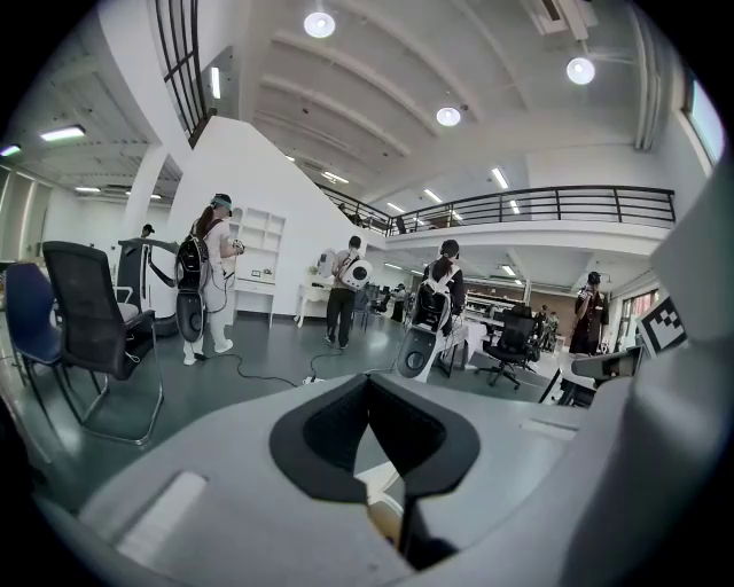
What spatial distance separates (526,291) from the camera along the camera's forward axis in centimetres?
254.7

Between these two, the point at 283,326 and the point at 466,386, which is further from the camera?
the point at 283,326

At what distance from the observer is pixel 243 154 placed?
7.061ft

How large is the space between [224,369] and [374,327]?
125.49 inches

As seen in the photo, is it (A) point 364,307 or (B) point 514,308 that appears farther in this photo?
(A) point 364,307

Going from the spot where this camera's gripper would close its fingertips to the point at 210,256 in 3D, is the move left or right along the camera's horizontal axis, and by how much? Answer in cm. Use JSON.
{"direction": "left", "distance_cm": 135.0}

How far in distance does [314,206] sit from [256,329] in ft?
7.945

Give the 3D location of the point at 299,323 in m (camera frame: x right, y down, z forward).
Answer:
(-1.156, 0.601, 2.927)

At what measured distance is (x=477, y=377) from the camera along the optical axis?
1.984 m

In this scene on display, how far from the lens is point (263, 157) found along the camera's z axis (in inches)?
92.65

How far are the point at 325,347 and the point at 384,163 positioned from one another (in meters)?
7.176

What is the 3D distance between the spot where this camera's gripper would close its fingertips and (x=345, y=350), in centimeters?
241.4

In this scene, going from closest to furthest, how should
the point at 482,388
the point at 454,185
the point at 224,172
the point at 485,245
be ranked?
the point at 482,388
the point at 224,172
the point at 485,245
the point at 454,185

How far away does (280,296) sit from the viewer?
2970 mm

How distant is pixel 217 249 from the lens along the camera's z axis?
1.218m

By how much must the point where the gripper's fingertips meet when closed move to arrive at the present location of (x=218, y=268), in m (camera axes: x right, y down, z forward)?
(-1.298, -0.240, 1.140)

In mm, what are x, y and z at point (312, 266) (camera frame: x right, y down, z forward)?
(-1016, -454, 3240)

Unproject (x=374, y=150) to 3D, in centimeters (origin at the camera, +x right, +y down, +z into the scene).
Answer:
(34.5, -522.4, 544.9)

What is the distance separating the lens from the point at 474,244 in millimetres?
3496

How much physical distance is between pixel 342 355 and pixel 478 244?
3635mm

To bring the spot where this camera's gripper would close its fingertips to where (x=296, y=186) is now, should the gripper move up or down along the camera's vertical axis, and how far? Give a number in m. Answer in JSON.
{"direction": "up", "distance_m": 1.977}

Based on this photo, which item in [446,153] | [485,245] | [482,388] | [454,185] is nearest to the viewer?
[482,388]

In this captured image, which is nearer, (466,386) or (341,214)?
(466,386)

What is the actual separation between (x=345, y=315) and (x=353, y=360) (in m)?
0.668

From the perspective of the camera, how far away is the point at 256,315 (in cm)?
286.3

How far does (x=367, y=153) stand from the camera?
563.5 centimetres

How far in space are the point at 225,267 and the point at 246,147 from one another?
2160 millimetres
